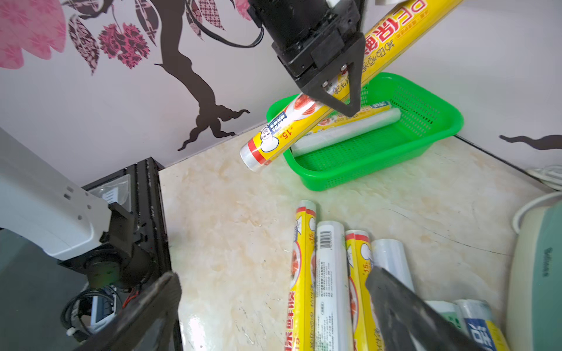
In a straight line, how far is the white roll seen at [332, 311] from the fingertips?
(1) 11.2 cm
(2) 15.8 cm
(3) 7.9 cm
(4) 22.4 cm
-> (4) 22.4 cm
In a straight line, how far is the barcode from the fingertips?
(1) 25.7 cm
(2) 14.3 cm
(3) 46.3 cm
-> (1) 25.7 cm
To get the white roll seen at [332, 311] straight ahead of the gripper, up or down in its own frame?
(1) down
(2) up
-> (1) down
